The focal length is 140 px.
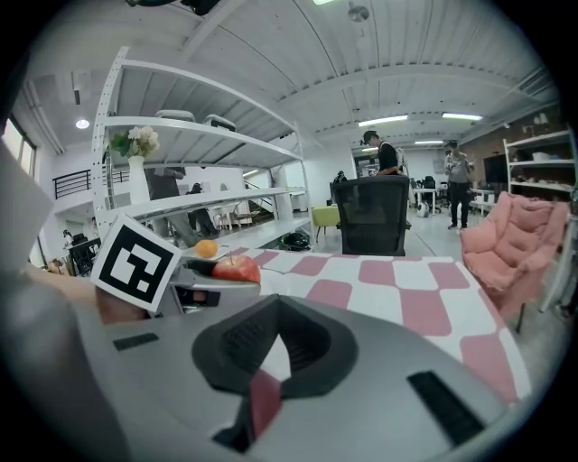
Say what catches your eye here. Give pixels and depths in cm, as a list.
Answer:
- apple [236,269]: 18.6 cm

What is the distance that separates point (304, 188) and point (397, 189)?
3.806 feet

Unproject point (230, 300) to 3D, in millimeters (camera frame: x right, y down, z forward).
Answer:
(-63, 83, 144)

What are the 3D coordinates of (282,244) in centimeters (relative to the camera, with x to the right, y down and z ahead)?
(-3.4, 20.0, 185.2)

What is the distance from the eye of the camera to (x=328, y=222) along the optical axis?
221.1 centimetres

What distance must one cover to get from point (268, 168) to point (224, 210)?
2.60 metres

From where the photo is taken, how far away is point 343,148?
423.2cm

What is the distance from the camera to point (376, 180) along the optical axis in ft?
2.23

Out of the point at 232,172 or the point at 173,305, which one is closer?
the point at 173,305

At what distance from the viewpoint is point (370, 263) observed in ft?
0.83

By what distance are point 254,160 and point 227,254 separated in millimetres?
1301

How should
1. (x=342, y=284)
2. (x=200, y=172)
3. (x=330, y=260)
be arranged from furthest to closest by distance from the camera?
(x=200, y=172) → (x=330, y=260) → (x=342, y=284)

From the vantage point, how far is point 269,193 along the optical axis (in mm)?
1113

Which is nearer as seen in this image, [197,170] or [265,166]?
[265,166]

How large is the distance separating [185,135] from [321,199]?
4740 mm

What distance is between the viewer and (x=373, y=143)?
63.84 inches

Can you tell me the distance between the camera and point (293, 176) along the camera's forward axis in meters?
5.00

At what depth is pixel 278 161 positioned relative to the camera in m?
1.69
